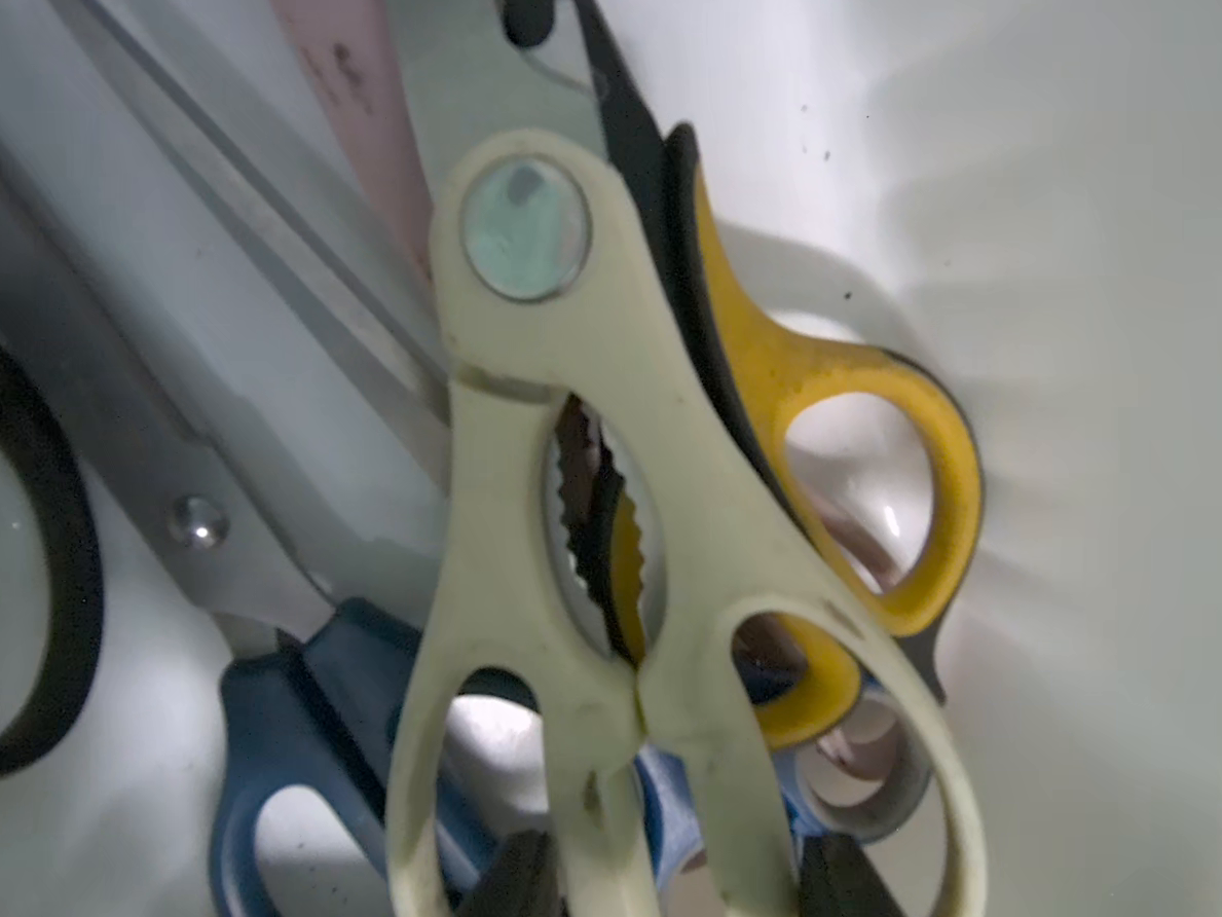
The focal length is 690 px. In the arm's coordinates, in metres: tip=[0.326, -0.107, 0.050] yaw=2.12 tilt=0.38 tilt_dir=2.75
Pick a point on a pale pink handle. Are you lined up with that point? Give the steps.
Pale pink handle: at (333, 40)
Going straight down, the gripper lands at: (680, 863)
Offset right in the image ≈ -0.037 m
Offset up in the image ≈ 0.101 m
Image right, in the arm's axes = (cos(yaw), sin(yaw)) = (cos(2.12), sin(2.12)) = (-0.522, 0.853)
Image up, in the arm's axes = (-sin(yaw), cos(yaw)) = (-0.853, -0.522)
Move = offset right * image right + offset up * image up = -0.037 * (-0.522, 0.853) + 0.101 * (-0.853, -0.522) = (-0.067, -0.084) m
New position = tip + move = (0.326, -0.107) + (-0.067, -0.084) = (0.259, -0.191) m
Distance to move = sqrt((-0.067)^2 + (-0.084)^2) = 0.107 m
Lined up (within 0.02 m)? 0.107 >= 0.02, so no
